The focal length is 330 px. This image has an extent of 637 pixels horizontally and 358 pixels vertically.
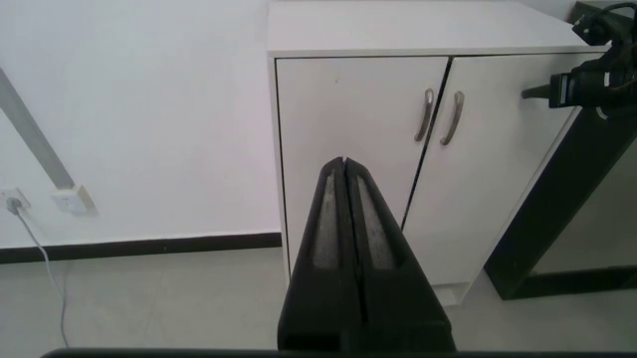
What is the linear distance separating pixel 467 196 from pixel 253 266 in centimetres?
64.2

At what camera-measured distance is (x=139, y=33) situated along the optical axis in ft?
1.95

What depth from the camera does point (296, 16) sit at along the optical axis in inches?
19.57

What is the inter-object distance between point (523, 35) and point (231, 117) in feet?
1.82

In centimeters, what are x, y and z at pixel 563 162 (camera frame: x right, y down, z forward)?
(51.4, -4.3, 66.9)

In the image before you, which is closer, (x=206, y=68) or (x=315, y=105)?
(x=315, y=105)

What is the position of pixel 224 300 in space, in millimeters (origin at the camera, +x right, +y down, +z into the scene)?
(-259, 328, 904)

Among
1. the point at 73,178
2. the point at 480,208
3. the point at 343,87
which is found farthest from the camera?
the point at 73,178

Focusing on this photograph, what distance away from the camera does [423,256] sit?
2.373 feet

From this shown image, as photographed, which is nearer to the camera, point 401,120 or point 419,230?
point 401,120

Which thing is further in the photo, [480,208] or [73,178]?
[73,178]

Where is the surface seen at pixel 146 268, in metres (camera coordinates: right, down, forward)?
(-0.508, 0.253, 0.963)

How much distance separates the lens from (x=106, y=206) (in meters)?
0.86

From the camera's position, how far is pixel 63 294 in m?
0.91

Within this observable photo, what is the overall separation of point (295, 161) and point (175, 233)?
0.62 m

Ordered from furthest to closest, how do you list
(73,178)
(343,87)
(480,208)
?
1. (73,178)
2. (480,208)
3. (343,87)

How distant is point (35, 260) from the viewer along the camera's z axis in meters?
0.97

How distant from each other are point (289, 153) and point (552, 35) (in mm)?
415

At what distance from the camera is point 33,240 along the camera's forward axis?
2.966 feet

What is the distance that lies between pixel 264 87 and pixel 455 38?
15.21 inches

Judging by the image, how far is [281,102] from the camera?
42.2 centimetres

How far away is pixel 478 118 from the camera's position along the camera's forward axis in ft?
1.61

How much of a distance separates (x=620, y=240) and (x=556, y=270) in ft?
0.51
